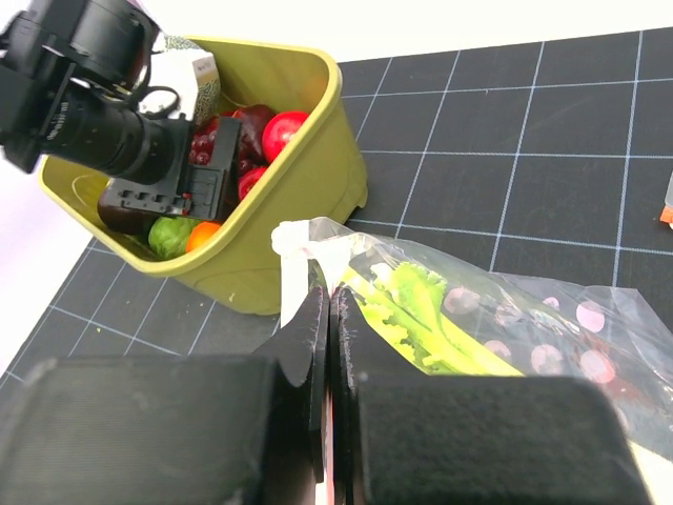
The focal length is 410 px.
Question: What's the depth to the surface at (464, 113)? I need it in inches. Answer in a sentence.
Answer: The camera is separated from the surface at (464, 113) by 20.5 in.

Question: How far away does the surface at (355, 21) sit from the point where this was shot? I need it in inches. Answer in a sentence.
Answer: Along the camera's viewing axis, the surface at (355, 21) is 24.6 in out.

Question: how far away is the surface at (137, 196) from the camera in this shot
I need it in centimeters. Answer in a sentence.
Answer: From where the picture was taken, the surface at (137, 196) is about 36.6 cm away.

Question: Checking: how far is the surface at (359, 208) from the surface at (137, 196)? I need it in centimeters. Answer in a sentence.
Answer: As the crow flies, the surface at (359, 208) to the surface at (137, 196) is 24.9 cm.

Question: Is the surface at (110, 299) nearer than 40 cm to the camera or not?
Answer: No

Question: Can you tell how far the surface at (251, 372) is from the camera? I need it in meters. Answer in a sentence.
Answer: The surface at (251, 372) is at a depth of 0.035 m.

